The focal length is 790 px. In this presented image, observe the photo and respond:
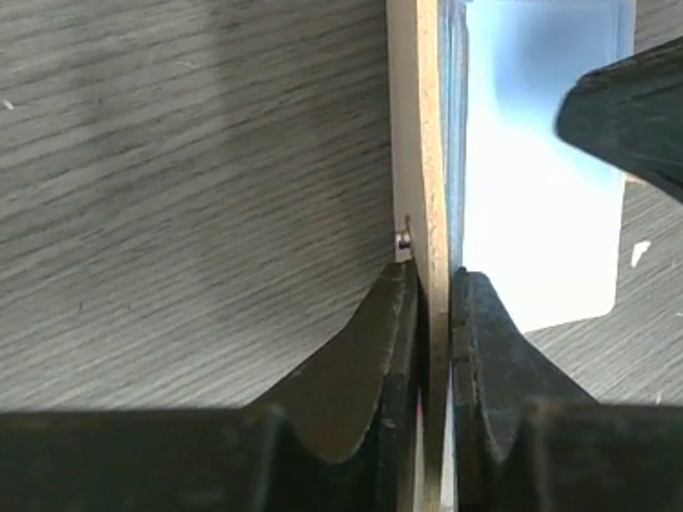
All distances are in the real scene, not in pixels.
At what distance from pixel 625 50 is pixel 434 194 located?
0.416ft

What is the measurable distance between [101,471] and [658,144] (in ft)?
0.532

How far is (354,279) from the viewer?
0.204 m

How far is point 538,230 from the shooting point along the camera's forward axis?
0.222 metres

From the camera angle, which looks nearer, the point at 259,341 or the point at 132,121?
the point at 132,121

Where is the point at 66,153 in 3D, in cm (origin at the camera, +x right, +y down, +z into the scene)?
(-5.4, -2.1, 16.3)

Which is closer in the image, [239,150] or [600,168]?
[239,150]

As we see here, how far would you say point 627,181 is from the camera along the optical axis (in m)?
0.244

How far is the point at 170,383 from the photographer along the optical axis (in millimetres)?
189

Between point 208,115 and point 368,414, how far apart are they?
109 millimetres

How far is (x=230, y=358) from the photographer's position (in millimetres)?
194

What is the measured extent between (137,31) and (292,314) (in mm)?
76

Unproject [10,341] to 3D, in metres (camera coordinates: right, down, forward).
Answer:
(-0.066, 0.017, 0.169)

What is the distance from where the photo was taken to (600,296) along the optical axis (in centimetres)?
23.7

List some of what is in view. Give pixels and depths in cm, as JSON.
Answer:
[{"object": "card holder", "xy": [416, 95], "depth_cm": 12.3}]

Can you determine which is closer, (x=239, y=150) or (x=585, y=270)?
(x=239, y=150)

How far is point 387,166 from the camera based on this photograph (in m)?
0.199

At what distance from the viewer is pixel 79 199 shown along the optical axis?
0.167 m
